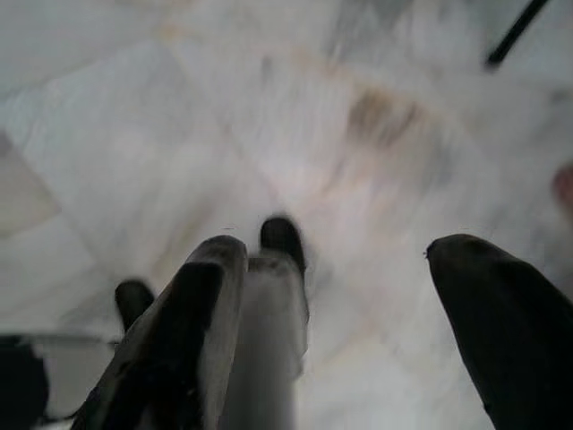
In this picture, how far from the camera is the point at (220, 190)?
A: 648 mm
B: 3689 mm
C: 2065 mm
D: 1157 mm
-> A: 648 mm
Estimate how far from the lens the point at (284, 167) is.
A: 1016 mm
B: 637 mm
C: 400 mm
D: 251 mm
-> B: 637 mm
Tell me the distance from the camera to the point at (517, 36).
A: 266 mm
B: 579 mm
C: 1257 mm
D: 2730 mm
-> B: 579 mm
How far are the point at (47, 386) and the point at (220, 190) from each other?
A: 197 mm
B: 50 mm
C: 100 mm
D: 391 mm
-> D: 391 mm
